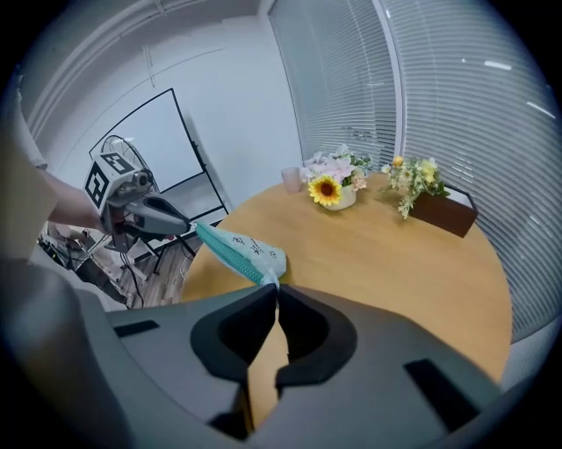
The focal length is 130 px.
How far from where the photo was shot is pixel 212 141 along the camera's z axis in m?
1.287

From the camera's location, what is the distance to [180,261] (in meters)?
1.670

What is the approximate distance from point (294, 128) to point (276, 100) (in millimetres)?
389

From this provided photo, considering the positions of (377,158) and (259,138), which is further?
(259,138)

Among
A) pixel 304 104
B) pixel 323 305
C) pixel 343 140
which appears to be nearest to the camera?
pixel 323 305

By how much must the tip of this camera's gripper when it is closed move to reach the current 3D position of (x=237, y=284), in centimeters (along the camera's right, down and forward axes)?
(-9.4, 9.8, 18.8)

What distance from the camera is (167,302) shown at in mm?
1185

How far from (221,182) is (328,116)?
1.391 m

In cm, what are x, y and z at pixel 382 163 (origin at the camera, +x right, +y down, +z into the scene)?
(59.9, -34.2, 62.2)

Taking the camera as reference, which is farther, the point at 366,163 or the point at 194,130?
the point at 194,130

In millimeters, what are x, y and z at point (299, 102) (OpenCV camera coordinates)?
(202, -1191, 1042)

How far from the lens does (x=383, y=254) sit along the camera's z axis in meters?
0.264

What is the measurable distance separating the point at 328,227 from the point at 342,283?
0.172 m

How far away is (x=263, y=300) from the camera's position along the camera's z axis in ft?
0.281

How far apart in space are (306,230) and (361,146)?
0.759 meters

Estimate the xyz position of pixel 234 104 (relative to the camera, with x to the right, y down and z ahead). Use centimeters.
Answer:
(-49.4, -127.8, 112.1)

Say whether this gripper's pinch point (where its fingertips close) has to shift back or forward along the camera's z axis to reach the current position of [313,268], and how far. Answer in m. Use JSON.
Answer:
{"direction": "forward", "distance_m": 0.179}

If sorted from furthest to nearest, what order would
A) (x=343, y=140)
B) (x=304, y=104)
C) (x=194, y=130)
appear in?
(x=194, y=130), (x=304, y=104), (x=343, y=140)

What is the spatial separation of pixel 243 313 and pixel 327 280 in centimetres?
23.7

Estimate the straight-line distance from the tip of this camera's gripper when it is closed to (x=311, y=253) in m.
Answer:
0.231

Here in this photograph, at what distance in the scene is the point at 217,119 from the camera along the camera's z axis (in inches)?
45.93

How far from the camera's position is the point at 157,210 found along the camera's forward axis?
165 millimetres

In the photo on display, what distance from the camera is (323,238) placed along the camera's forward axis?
1.146 ft

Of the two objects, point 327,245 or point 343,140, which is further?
point 343,140

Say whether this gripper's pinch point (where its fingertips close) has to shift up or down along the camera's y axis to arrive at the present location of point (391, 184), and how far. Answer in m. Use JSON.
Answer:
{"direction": "up", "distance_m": 0.171}

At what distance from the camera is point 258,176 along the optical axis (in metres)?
1.667

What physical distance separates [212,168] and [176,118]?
69.2cm
